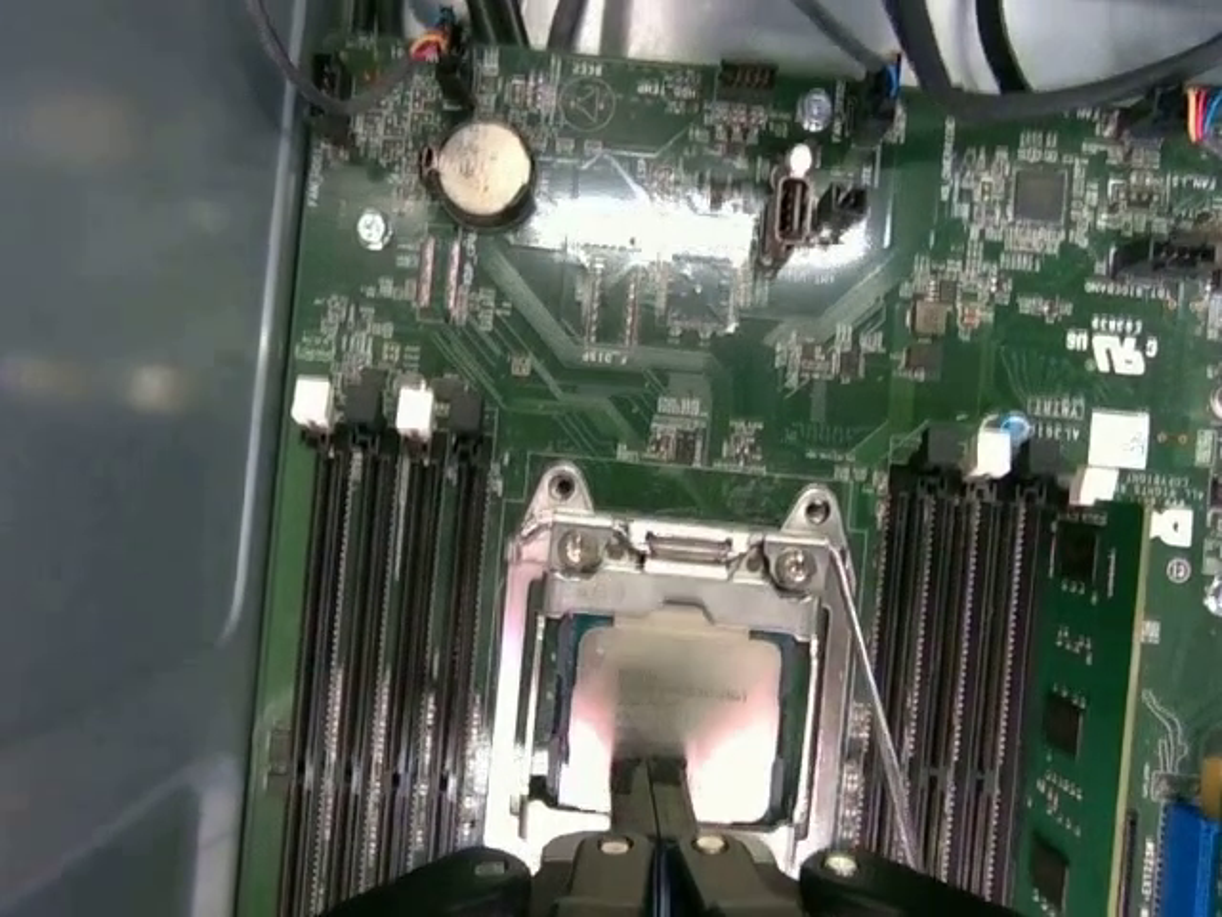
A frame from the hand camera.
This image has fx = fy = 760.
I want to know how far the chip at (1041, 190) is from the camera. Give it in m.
Roughly 0.169 m from the viewpoint.
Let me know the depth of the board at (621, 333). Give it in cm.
Depth: 16.8 cm.
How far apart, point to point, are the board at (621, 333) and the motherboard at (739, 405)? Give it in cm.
About 3.1 cm apart.
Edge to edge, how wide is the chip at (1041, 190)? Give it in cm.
That'd be about 1.2 cm.
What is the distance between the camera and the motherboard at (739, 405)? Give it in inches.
Roughly 6.6 in from the viewpoint.
